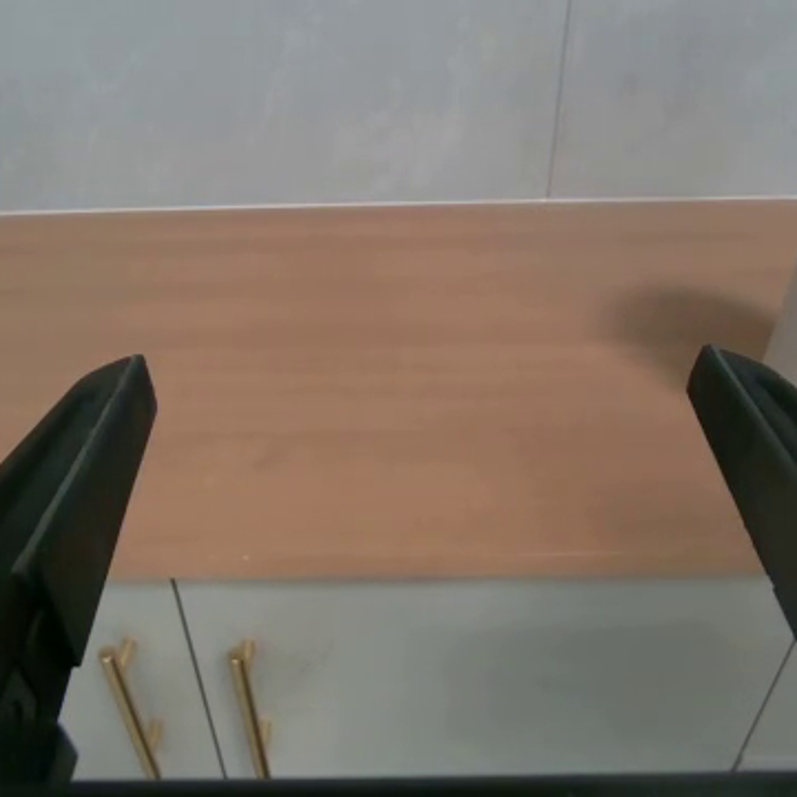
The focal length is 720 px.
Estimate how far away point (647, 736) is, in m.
0.49
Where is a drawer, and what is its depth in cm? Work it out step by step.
Location: (454, 676)
Edges: (205, 680), (774, 676)
Span in the image = √((774 - 205)² + (680 - 676)²) = 569 px
True span ≈ 35.9 cm
Depth = focal length · true span / span in the image = 720 · 35.9 / 569 = 45.4 cm
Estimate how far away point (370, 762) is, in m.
0.51
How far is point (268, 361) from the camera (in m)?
0.54
